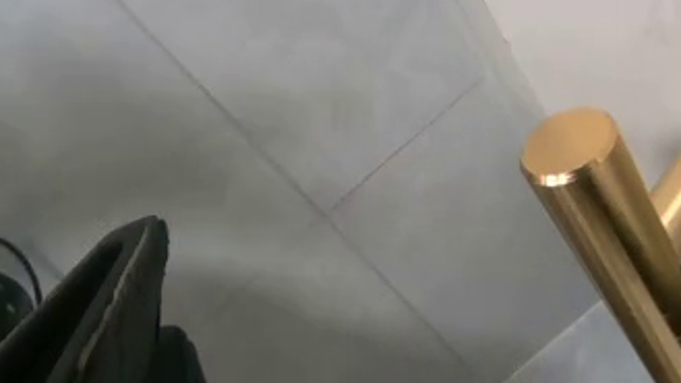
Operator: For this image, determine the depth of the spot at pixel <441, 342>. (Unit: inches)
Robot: roughly 31.9in
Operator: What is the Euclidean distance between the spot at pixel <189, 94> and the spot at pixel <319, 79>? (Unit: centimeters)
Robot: roughly 10.9cm
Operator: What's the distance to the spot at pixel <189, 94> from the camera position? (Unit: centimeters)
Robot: roughly 57.3cm
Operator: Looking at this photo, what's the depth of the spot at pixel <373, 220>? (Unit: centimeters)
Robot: roughly 68.7cm
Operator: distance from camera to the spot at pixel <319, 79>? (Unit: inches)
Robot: roughly 23.2in
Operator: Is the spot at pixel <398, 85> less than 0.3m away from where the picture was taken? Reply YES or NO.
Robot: NO
